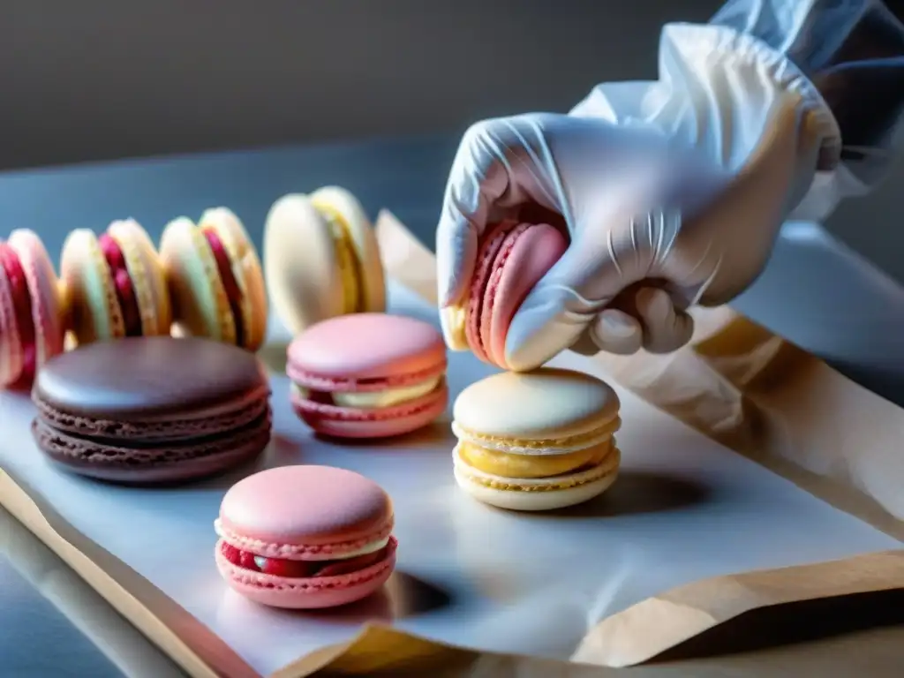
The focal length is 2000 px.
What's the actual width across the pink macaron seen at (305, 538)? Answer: Just about 0.044 m.
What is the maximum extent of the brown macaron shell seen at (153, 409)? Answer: That's around 0.066 m.
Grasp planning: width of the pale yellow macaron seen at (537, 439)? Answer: Around 0.045 m, I'd say.
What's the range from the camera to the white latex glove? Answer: It's about 0.567 m away.
